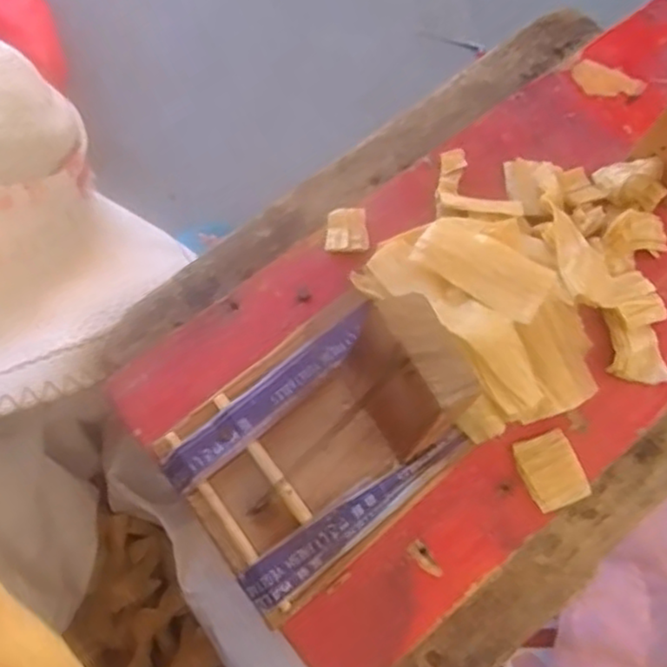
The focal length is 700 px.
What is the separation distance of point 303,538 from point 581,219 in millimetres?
199

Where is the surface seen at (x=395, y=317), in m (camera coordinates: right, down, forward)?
(0.020, -0.005, 0.229)

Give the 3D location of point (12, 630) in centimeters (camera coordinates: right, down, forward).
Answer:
(-6.3, 5.8, 13.7)

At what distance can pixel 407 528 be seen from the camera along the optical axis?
292mm

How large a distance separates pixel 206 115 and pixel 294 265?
0.65 m

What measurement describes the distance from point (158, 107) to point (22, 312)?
61.5cm

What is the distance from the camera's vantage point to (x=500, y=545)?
0.29m

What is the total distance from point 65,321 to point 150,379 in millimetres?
65

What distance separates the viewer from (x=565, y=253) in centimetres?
30.8

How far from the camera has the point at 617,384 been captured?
318 millimetres

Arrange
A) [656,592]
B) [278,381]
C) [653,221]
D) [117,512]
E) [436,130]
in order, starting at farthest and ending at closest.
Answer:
1. [656,592]
2. [117,512]
3. [436,130]
4. [653,221]
5. [278,381]

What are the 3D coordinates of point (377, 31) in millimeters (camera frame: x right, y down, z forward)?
(62, -426, 985)

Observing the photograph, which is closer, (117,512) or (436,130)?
(436,130)

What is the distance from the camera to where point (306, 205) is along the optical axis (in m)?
0.36

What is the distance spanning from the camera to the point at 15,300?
0.35 m

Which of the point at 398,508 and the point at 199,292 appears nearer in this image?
the point at 398,508

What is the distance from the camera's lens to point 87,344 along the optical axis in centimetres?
33.6

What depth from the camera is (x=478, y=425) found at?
28.4cm

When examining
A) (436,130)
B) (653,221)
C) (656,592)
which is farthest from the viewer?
(656,592)

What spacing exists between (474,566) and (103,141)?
738 millimetres

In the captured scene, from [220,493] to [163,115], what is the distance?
0.72m

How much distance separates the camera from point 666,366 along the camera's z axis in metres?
0.32
